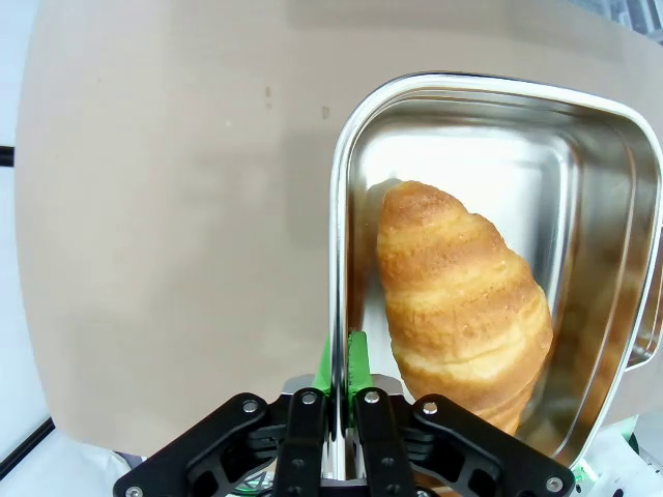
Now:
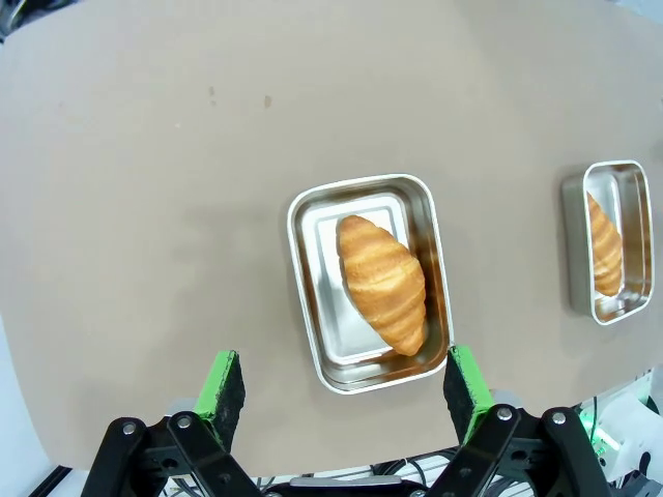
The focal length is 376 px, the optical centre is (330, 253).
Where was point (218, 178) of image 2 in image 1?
[266, 187]
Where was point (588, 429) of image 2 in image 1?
hidden
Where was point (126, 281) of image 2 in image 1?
[159, 276]
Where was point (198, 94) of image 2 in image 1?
[253, 94]
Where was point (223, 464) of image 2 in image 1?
on the gripper
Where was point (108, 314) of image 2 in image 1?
[136, 305]
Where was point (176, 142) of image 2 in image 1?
[225, 142]
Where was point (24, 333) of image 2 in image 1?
[44, 311]
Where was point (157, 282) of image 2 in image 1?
[192, 281]
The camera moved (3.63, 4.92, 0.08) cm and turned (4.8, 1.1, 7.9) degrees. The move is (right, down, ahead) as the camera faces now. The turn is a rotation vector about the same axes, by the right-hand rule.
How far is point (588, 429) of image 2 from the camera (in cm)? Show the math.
In image 1: hidden, so can't triangulate
Depth ≈ 57.0 cm
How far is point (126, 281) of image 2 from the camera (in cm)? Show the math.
In image 1: (159, 276)
Lens distortion: too large to triangulate
Depth ≈ 35.1 cm
